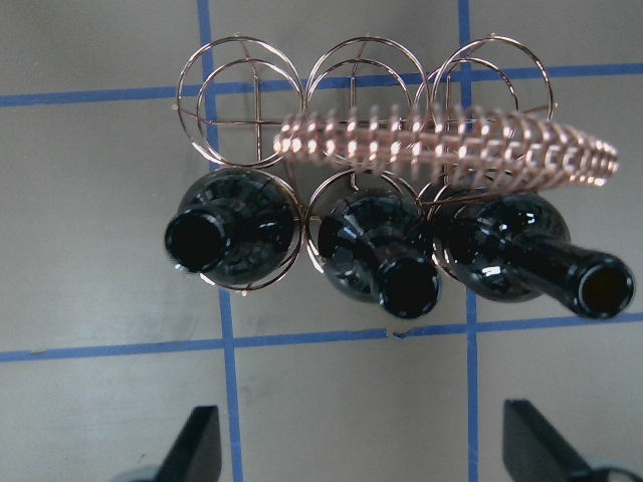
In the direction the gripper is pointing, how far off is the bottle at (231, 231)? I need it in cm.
roughly 3.5 centimeters
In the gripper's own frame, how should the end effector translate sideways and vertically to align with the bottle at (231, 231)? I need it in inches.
left: 2.0 inches, up: 2.4 inches
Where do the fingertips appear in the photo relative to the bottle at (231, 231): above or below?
below
